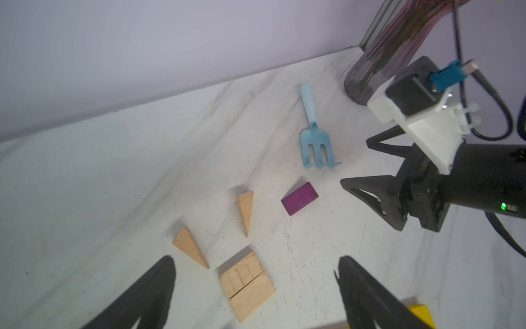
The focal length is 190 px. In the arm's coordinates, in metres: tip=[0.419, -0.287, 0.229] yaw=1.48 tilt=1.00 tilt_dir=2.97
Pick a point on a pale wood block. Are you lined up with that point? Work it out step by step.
Pale wood block: at (247, 269)
Where the gripper would land if lowered vertically: (241, 273)
Gap right in the picture ≈ 0.009 m
Gap up in the picture ≈ 0.005 m
Picture right, in the arm's axes = (cos(yaw), sin(yaw)) = (cos(1.48), sin(1.48)) = (0.091, 0.996)
Picture up, in the arm's axes = (-sin(yaw), cos(yaw)) = (-0.996, 0.091)
Move = gap right × picture right + gap up × picture up = 0.009 × (0.091, 0.996) + 0.005 × (-0.996, 0.091) = (-0.004, 0.009) m
Goal = tip + move = (0.419, -0.287) + (-0.004, 0.009) = (0.415, -0.278) m
Length of the move = √((-0.004)² + 0.009²) = 0.010 m
Lined up (within 0.02 m)? 0.010 < 0.02, so yes
